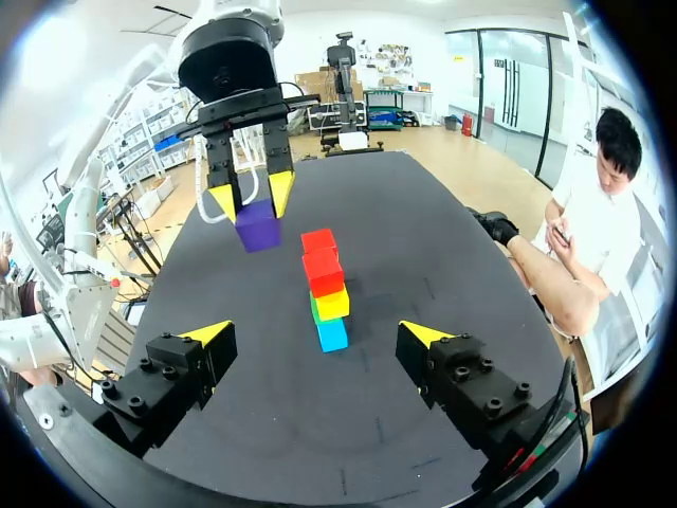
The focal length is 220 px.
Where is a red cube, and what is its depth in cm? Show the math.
Pixel: (323, 269)
Endpoints: (317, 249), (330, 293)
Apparent span = sqrt((330 - 317)**2 + (293 - 249)**2) = 46 px
True span ~ 4.2 cm
Distance = focal length * true span / apparent span = 220 * 4.2 / 46 = 20.1 cm
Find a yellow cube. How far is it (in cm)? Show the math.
Pixel: (332, 306)
Endpoints: (317, 309), (348, 299)
Apparent span = sqrt((348 - 317)**2 + (309 - 299)**2) = 33 px
True span ~ 3.0 cm
Distance = focal length * true span / apparent span = 220 * 3.0 / 33 = 20.0 cm
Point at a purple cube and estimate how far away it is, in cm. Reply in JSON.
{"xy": [257, 224], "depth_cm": 16.7}
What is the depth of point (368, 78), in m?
3.351
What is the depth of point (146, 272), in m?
1.506
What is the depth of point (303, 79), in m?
3.072
